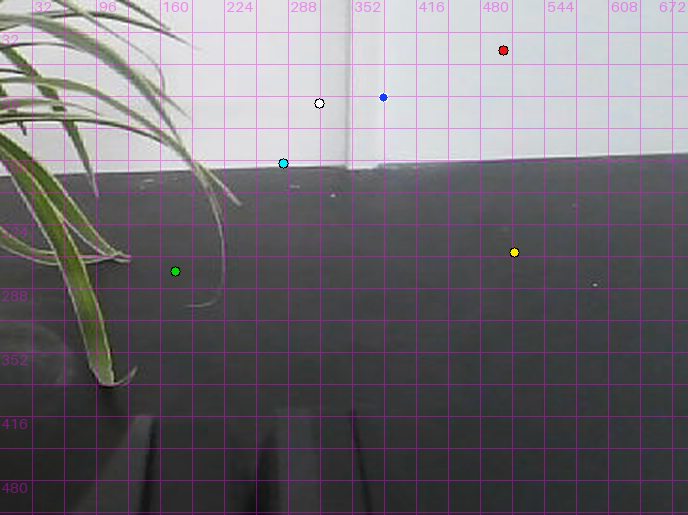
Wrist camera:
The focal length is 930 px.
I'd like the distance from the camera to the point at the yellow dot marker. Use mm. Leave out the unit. 678
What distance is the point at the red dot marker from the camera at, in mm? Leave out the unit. 843
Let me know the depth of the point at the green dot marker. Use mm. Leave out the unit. 632
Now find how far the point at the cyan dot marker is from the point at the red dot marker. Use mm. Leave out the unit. 217
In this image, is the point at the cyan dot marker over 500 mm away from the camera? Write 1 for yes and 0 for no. 1
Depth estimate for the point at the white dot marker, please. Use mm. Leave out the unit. 837
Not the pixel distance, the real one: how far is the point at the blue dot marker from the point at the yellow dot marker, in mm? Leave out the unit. 233
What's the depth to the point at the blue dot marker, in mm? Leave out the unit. 845
